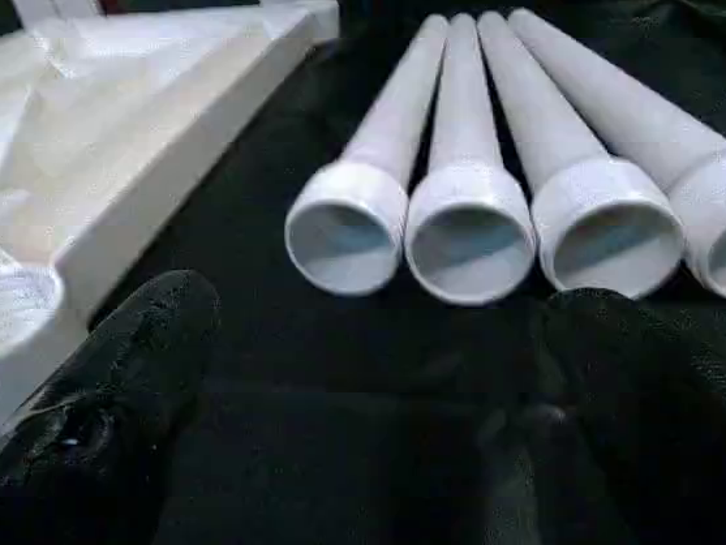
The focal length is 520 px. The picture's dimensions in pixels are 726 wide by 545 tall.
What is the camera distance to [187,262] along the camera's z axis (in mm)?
246

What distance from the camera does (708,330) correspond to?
0.175 meters

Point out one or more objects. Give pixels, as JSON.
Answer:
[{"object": "leg openings", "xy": [472, 230]}]

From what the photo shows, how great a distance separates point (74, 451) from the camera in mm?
58

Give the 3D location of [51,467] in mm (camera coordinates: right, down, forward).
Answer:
(-34, 22, 55)

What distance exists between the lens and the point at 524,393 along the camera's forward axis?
6.68 inches

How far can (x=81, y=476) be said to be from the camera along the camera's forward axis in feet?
0.192

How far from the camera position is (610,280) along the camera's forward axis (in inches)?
7.56

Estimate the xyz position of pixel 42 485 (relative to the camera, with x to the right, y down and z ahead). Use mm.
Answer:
(-35, 23, 54)

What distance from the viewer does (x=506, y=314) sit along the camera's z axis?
198 millimetres

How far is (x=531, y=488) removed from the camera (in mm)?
145
